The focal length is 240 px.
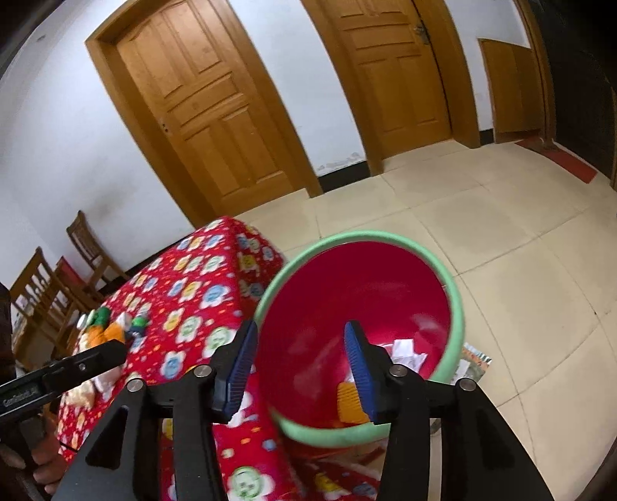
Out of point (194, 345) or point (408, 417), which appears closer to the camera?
point (408, 417)

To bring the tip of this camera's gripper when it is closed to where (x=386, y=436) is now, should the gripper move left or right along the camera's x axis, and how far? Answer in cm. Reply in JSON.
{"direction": "right", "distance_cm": 6.0}

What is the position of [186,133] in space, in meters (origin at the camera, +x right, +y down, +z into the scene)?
(-0.839, -0.938, 1.381)

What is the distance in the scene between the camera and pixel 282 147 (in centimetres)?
151.7

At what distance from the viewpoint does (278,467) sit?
0.122m

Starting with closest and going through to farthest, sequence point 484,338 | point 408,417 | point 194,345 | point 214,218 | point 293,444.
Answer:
1. point 408,417
2. point 293,444
3. point 194,345
4. point 484,338
5. point 214,218

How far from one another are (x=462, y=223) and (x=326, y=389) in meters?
0.973

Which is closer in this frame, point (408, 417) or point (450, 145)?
point (408, 417)

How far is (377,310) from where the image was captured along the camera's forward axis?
37.6 centimetres

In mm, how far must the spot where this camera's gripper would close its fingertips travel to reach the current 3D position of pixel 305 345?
263

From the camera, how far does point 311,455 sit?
19.5 centimetres

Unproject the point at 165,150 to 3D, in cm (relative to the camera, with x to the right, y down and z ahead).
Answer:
(-98.7, -81.0, 135.5)

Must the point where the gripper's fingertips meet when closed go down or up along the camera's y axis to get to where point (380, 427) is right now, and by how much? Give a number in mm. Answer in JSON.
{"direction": "down", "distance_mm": 79}

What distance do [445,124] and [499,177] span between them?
74.5 cm

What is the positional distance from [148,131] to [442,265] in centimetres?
179.7

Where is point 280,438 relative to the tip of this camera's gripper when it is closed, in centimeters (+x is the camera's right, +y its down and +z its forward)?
(-2.0, 10.3, 2.3)

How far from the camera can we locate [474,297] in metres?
0.671

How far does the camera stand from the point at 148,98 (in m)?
1.129

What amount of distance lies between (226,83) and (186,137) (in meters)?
0.485

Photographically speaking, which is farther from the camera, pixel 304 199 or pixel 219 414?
pixel 304 199

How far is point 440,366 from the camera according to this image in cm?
14.3

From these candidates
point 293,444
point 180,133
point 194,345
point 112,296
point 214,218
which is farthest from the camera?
point 214,218

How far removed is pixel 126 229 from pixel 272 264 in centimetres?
179.3

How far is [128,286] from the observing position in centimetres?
44.0

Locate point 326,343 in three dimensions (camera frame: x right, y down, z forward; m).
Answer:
(0.041, 0.142, 0.409)

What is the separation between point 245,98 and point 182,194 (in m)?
0.808

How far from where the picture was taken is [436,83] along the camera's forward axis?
1.208m
